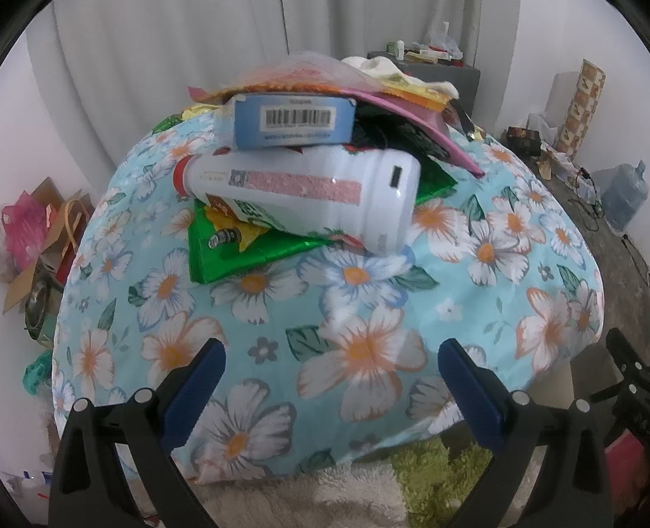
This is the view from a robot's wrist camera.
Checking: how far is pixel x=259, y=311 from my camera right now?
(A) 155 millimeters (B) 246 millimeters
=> (A)
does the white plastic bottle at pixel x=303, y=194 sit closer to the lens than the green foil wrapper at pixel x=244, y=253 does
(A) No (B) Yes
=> (B)
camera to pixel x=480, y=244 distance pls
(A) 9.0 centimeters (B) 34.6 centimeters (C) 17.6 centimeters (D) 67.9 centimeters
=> (C)
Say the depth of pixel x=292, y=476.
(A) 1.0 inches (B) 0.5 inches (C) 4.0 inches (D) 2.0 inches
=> (C)
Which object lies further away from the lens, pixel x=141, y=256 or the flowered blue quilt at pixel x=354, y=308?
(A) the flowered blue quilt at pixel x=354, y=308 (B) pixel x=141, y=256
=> (B)
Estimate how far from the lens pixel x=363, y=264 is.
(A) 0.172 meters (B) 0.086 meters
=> (A)
